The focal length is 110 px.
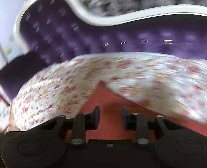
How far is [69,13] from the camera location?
491 millimetres

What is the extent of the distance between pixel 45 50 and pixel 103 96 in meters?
0.537

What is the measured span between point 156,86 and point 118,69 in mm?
150

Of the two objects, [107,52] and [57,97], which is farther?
[107,52]

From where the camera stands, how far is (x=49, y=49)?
23.53 inches

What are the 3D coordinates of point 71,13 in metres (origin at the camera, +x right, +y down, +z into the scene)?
(-0.180, -0.374, 0.492)

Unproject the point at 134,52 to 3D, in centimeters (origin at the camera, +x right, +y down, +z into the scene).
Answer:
(12.6, -13.5, 44.3)

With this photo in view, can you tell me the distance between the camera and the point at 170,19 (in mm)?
294

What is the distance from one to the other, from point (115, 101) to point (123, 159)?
207 millimetres

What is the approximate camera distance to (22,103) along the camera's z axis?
40.1cm

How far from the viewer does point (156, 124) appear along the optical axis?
7.7 centimetres

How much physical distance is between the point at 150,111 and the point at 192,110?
97 mm

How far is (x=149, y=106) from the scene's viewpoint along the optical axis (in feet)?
0.750

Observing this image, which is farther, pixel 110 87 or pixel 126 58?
pixel 126 58

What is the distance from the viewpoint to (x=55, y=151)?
0.151 feet

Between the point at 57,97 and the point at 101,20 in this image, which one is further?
the point at 101,20

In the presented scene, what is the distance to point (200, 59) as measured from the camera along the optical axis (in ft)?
0.910
